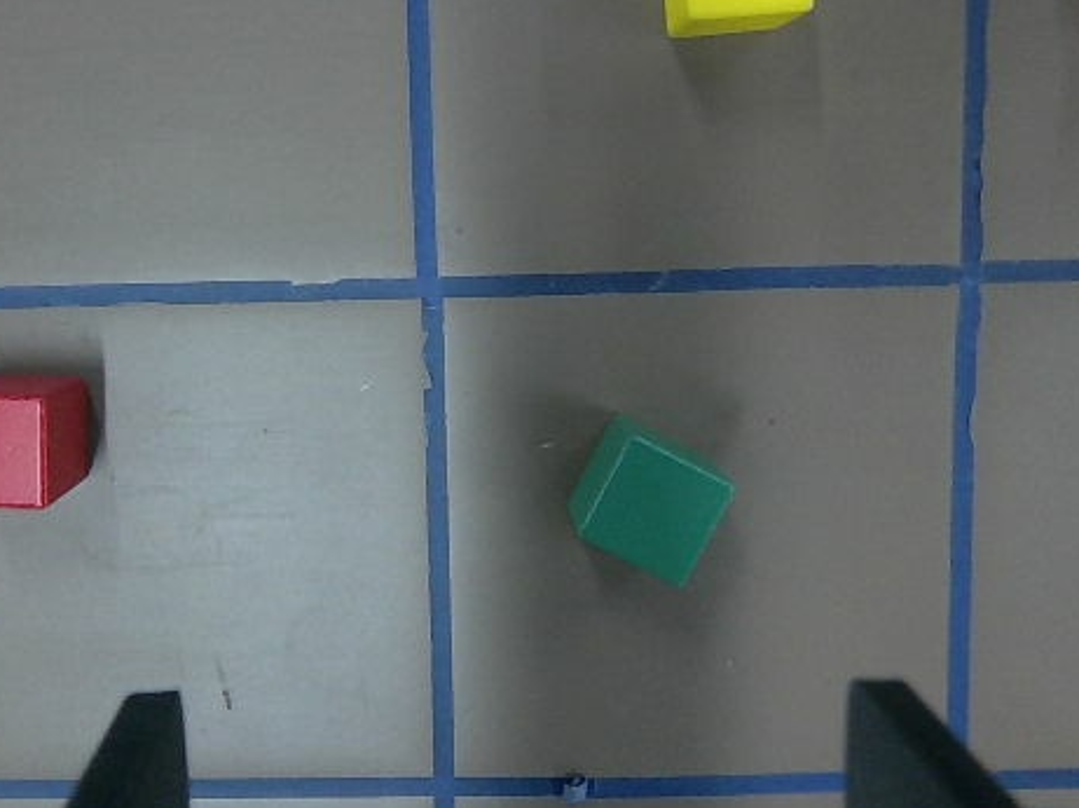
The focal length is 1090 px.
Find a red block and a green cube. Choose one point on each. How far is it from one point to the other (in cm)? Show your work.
Red block: pixel (12, 434), depth ≈ 45.6 cm
Green cube: pixel (647, 504), depth ≈ 44.9 cm
Offset across the image ≈ 26.7 cm
Depth offset = 45.6 - 44.9 = 0.7 cm
Total distance = sqrt(offset across the image^2 + depth offset^2) = sqrt(26.7^2 + 0.7^2) = 26.7 cm
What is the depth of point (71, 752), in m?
0.524
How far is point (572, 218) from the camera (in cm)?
48.8
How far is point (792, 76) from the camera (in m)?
0.479
